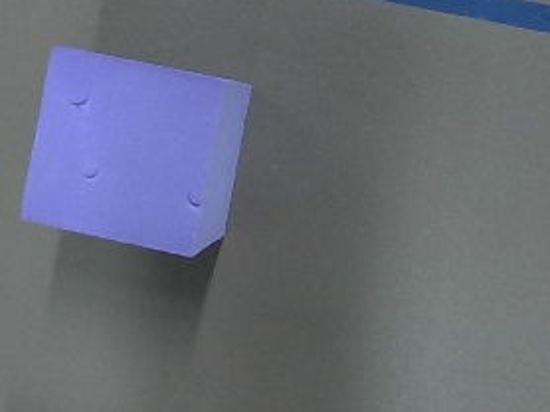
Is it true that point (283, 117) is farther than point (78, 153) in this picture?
Yes

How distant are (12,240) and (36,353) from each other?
4.7cm

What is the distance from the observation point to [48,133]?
302 mm

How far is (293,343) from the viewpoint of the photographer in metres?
0.360

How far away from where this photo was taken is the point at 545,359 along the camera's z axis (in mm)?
349

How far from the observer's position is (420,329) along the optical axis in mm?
354

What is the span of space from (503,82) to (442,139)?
0.102 feet

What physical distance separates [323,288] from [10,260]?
0.418 feet

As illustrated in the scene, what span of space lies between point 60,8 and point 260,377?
0.166 meters

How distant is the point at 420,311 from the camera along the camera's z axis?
1.158ft

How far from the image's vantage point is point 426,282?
351mm

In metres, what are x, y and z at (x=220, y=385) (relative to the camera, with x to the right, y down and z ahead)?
(-0.022, 0.070, 0.366)

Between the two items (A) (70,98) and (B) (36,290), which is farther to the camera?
(B) (36,290)

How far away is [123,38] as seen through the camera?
1.170 feet

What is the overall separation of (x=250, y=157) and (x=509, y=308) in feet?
0.371

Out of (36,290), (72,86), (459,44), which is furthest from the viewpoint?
(36,290)

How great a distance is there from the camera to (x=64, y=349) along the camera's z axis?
373 mm

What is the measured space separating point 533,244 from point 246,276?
0.109 m

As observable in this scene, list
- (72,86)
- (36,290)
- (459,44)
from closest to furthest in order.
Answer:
(72,86), (459,44), (36,290)

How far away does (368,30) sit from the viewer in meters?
0.344

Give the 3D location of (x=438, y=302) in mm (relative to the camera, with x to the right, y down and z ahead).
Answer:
(62, 36, 352)

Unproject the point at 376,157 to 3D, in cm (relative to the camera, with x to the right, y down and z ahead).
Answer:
(3.9, -1.9, 34.9)

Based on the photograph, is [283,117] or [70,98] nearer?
[70,98]
